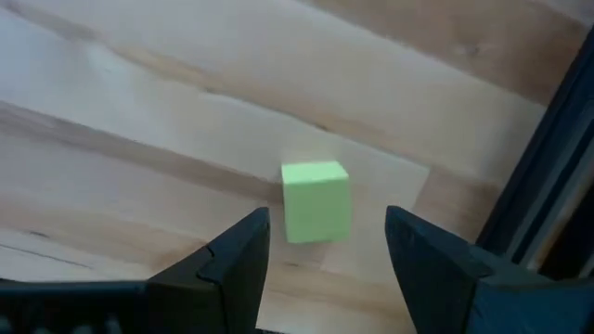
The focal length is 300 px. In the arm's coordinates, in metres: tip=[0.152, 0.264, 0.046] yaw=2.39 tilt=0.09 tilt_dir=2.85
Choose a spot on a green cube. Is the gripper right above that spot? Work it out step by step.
Green cube: at (316, 200)
Where the gripper would land: (320, 187)
Offset right in the picture ≈ -0.002 m
Offset up in the picture ≈ -0.006 m
Picture right, in the arm's axes = (cos(yaw), sin(yaw)) = (cos(2.39), sin(2.39)) = (-0.731, 0.683)
Picture up, in the arm's axes = (-sin(yaw), cos(yaw)) = (-0.683, -0.731)
Move = offset right × picture right + offset up × picture up = -0.002 × (-0.731, 0.683) + (-0.006) × (-0.683, -0.731) = (0.006, 0.003) m
New position = tip + move = (0.152, 0.264) + (0.006, 0.003) = (0.158, 0.267) m
Distance to move = √(0.006² + 0.003²) = 0.007 m
Lined up (within 0.02 m)? 0.007 < 0.02, so yes
